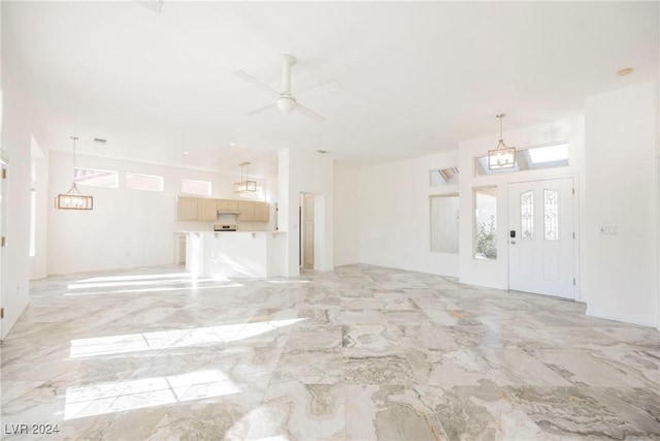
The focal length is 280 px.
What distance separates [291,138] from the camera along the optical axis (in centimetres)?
589

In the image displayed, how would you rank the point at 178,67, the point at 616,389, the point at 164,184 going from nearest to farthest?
the point at 616,389 < the point at 178,67 < the point at 164,184

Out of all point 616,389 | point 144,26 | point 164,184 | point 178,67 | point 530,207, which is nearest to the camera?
point 616,389

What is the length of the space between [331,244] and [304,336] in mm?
4492

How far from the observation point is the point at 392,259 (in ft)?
26.5

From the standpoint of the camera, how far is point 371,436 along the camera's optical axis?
166 cm

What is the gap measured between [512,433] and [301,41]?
11.5 ft

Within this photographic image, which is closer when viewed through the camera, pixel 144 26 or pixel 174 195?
pixel 144 26

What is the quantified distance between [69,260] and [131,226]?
155 cm

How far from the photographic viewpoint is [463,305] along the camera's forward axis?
4.34 meters

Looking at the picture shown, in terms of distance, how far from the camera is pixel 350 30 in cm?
257

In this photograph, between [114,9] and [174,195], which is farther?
[174,195]

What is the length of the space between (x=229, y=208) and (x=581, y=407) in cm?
936

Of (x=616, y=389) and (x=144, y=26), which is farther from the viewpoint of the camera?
(x=144, y=26)

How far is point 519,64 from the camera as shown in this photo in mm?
3127

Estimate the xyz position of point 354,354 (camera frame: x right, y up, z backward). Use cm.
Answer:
(24, -130, -268)

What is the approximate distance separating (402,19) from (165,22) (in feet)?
6.98

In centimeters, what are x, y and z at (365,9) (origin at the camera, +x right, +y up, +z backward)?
(30, 178, -233)

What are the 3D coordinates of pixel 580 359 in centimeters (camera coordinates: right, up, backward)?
(236, -131, -260)

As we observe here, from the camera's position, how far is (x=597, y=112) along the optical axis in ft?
12.6

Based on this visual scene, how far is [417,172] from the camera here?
7.51 meters

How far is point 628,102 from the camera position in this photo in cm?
361

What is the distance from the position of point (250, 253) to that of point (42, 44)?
4.66m
